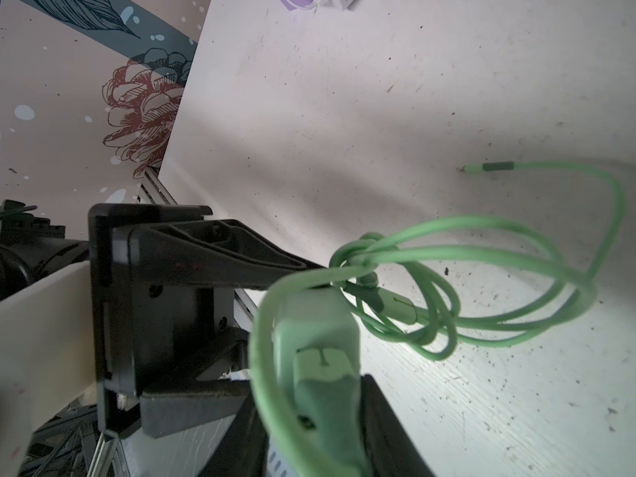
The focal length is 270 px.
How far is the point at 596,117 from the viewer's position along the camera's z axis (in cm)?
17.4

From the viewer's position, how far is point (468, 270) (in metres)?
0.212

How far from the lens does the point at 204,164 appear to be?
0.456 metres

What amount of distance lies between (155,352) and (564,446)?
0.825 ft

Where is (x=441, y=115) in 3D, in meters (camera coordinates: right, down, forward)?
(0.106, -0.099, 0.230)

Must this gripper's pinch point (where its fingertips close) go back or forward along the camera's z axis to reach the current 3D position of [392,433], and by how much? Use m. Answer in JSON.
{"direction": "back", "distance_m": 0.027}

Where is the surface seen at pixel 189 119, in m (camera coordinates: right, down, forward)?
(-0.244, -0.212, 0.499)

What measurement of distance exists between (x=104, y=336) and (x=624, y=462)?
0.290 m

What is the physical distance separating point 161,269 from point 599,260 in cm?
24.8

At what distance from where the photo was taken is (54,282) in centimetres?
9.9

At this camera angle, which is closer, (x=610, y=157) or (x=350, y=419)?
(x=350, y=419)

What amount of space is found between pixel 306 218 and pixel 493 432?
0.240m

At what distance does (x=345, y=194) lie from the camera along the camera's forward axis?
0.285 metres

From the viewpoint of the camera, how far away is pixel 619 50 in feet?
0.556

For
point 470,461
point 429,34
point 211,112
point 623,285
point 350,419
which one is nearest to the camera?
point 350,419

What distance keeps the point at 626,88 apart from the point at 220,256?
0.256m

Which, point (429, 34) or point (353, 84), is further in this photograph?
point (353, 84)

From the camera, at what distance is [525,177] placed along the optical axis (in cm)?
19.4

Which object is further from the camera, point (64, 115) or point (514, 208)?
point (64, 115)

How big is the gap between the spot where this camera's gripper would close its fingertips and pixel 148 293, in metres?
0.079

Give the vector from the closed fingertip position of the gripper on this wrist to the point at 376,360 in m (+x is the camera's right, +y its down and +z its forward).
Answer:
(0.057, 0.058, 0.160)

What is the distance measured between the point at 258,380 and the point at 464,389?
0.204m

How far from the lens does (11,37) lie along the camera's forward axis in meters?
0.395

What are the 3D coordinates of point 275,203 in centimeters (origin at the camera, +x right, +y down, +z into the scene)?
(-5.6, -4.3, 34.7)

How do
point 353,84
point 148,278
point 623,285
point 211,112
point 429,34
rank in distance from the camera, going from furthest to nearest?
point 211,112 > point 353,84 > point 429,34 > point 623,285 > point 148,278

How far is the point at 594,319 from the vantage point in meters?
0.170

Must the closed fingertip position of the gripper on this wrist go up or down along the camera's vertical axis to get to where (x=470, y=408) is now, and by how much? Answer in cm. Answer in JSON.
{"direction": "down", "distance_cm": 7.2}
